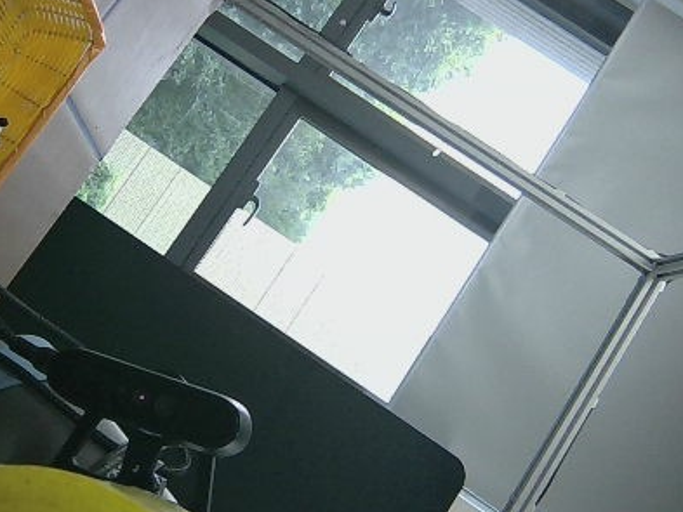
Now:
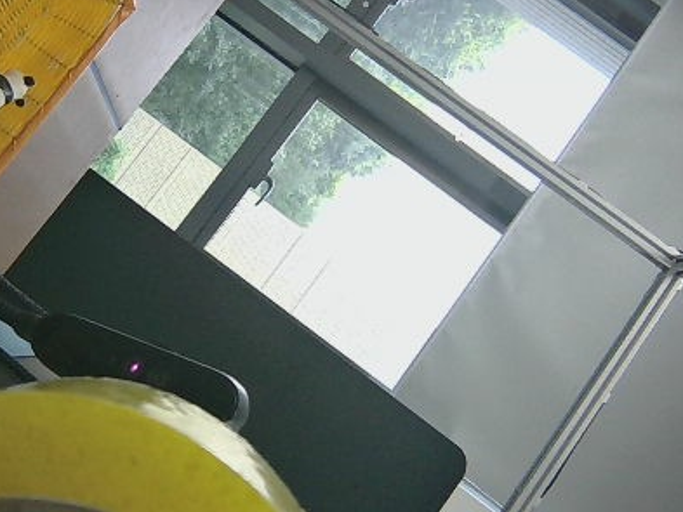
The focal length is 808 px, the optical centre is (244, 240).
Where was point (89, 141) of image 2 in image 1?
[70, 172]
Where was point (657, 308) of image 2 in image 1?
[640, 311]
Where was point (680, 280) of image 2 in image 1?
[661, 282]
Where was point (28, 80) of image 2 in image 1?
[2, 121]
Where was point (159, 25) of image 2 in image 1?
[133, 56]
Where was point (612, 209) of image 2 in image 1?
[591, 216]
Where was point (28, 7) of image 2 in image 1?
out of view
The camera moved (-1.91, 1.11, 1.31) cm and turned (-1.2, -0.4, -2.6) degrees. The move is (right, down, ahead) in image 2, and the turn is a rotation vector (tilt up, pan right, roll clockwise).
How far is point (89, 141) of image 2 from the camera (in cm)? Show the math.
In image 1: (70, 172)
Lens distortion: small
With the camera's turn undone = (70, 172) rotated by (1.2, 0.4, 2.6) degrees = (79, 147)
Parallax in x = 79 − 89 = -10 px
Pixels from centre = 79 − 244 = -165 px
Depth = (focal length × move right − pixels from centre × move ahead) ÷ parallax = (808 × (-1.91) − (-165) × 1.31) ÷ (-10) = (-1543.28 − (-216.15)) ÷ (-10) = -1327.13 ÷ (-10) = 132.7 cm
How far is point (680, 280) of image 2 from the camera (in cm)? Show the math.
In image 1: (661, 282)
Lens distortion: small
With the camera's turn undone = (661, 282) rotated by (1.2, 0.4, 2.6) degrees = (666, 284)
Parallax in x = 666 − 680 = -14 px
Pixels from centre = 666 − 244 = 422 px
Depth = (focal length × move right − pixels from centre × move ahead) ÷ parallax = (808 × (-1.91) − 422 × 1.31) ÷ (-14) = (-1543.28 − 552.82) ÷ (-14) = -2096.1 ÷ (-14) = 149.7 cm
